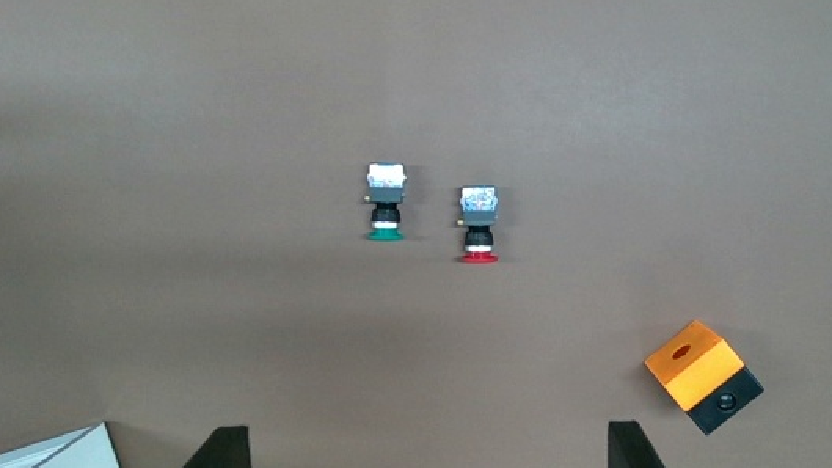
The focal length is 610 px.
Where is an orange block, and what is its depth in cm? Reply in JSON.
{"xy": [694, 360], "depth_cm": 56.8}
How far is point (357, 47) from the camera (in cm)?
61.8
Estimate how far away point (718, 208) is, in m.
0.627
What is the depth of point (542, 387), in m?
0.651
